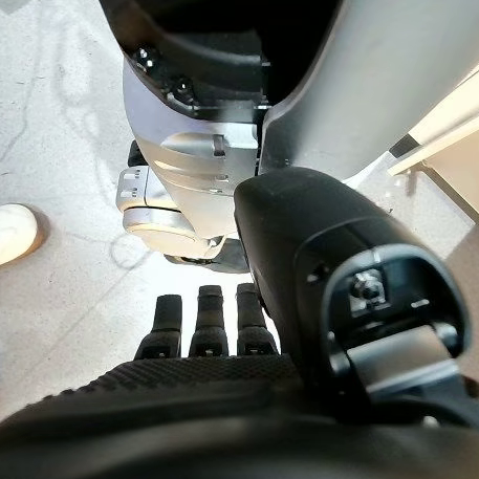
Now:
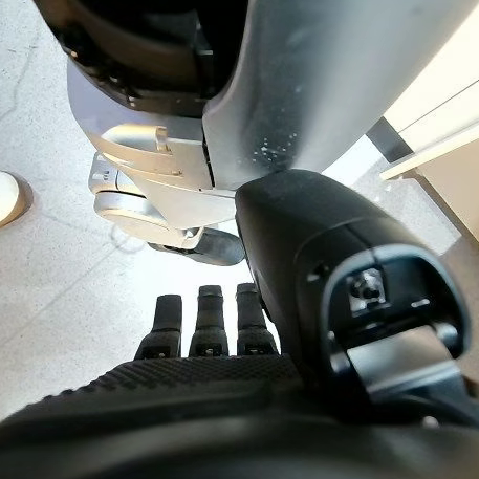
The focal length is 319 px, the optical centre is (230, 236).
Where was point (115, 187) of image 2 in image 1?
[144, 202]
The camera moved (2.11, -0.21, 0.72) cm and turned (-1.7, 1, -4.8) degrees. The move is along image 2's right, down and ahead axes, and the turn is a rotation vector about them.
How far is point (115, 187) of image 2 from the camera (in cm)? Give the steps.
Same point in image 1: (144, 202)
Lens distortion: small
Corrected for the turn = (144, 202) rotated by (1.7, -1, 4.8) degrees = (141, 185)
Shift in x = 141 - 115 = 26 px
Pixels from centre = 141 - 230 = -89 px
Depth = (focal length * move right - pixels from centre * move ahead) / shift = (319 * 2.11 - (-89) * 0.72) / 26 = (673.09 - (-64.08)) / 26 = 737.17 / 26 = 28.4 cm
